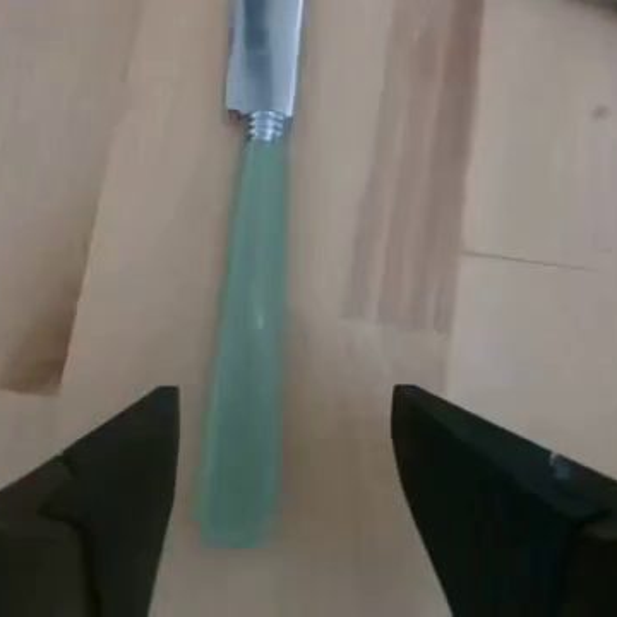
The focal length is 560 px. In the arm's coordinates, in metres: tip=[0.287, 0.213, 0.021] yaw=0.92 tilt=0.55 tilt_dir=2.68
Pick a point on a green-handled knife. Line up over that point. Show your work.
Green-handled knife: pixel (247, 395)
Going straight down, the gripper lands at: (286, 405)
Offset right in the picture ≈ -0.009 m
Offset up in the picture ≈ 0.003 m
Picture right, in the arm's axes = (cos(yaw), sin(yaw)) = (cos(0.92), sin(0.92)) = (0.606, 0.796)
Picture up, in the arm's axes = (-sin(yaw), cos(yaw)) = (-0.796, 0.606)
Move = offset right × picture right + offset up × picture up = -0.009 × (0.606, 0.796) + 0.003 × (-0.796, 0.606) = (-0.008, -0.005) m
Target = tip + move = (0.287, 0.213) + (-0.008, -0.005) = (0.279, 0.208) m
Length of the move = √((-0.008)² + (-0.005)²) = 0.009 m
Lined up to begin with (within 0.02 m)? 0.009 < 0.02, so yes
